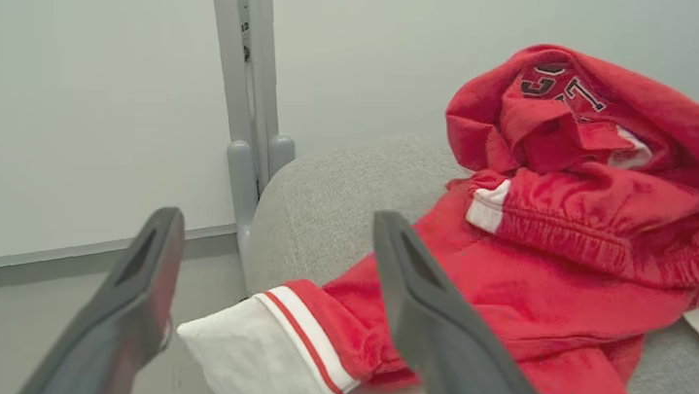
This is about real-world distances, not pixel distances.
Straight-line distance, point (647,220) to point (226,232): 26.8 inches.
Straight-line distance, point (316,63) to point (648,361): 22.1 inches.
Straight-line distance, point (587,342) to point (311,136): 23.3 inches.
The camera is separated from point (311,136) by 30.5 inches.
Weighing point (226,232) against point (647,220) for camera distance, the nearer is point (647,220).
